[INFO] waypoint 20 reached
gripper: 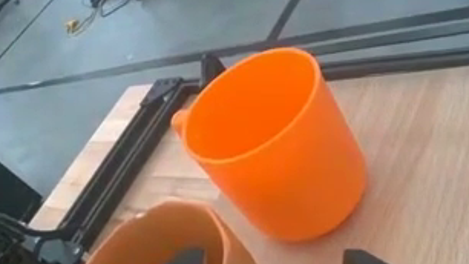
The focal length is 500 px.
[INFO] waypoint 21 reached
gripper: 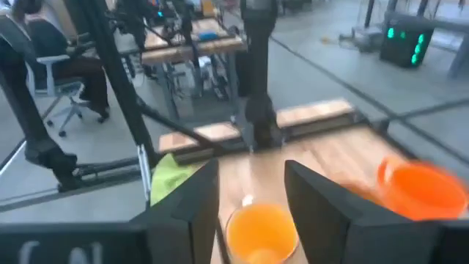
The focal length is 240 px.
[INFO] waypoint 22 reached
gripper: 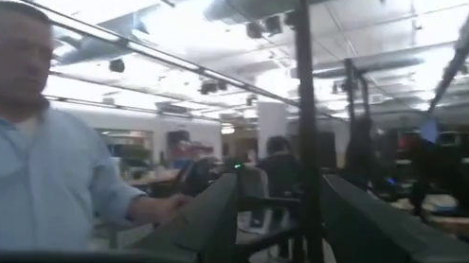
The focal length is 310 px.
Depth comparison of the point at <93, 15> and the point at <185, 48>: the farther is the point at <185, 48>.
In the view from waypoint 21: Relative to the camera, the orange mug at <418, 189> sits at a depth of 0.36 m.
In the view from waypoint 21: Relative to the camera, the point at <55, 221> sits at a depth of 1.67 m.
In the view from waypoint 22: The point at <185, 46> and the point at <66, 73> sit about 1.76 m from each other.
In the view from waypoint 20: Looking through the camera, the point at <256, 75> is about 0.32 m away.
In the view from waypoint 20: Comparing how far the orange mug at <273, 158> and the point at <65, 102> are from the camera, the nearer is the orange mug at <273, 158>.
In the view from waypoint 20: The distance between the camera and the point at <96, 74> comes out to 3.60 m.
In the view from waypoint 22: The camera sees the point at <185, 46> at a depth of 4.14 m.
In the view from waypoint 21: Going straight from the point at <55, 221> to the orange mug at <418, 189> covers 2.10 m.
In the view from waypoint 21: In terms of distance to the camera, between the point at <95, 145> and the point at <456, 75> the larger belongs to the point at <456, 75>.
